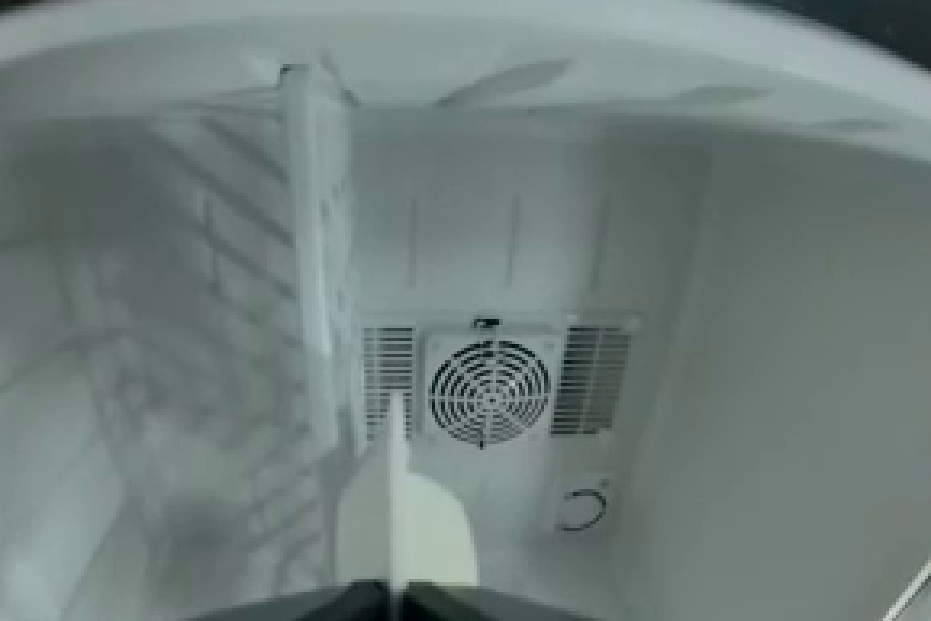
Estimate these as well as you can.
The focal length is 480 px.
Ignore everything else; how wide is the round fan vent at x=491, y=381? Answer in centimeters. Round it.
8
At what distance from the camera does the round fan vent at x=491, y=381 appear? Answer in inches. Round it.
12
